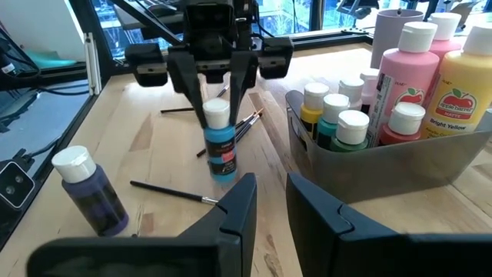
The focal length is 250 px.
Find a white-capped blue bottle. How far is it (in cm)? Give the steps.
Position in the image: (219, 131)
Endpoints: (205, 140), (235, 139)
Span in the image = sqrt((235 - 205)^2 + (140 - 139)^2) = 30 px
True span: about 3.1 cm
Distance from the camera = focal length * true span / span in the image = 250 * 3.1 / 30 = 25.8 cm
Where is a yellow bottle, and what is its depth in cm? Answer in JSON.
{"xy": [462, 97], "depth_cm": 23.2}
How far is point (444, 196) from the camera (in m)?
0.276
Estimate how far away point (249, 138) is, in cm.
38.5
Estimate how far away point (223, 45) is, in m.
0.281
